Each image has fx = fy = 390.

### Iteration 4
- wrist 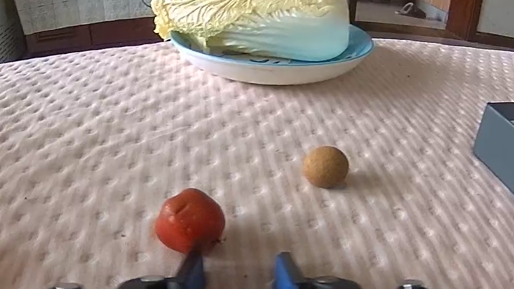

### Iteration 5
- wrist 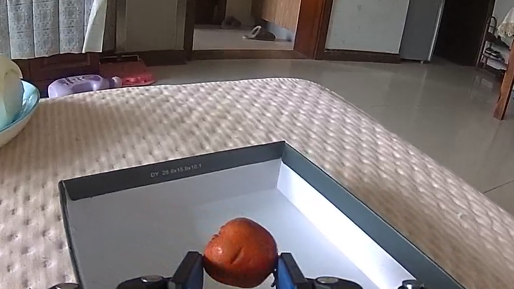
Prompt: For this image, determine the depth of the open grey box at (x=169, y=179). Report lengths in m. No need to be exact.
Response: 0.26 meters.

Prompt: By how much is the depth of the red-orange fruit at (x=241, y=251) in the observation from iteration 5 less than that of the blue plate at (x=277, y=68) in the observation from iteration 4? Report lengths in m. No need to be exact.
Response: 0.14 meters.

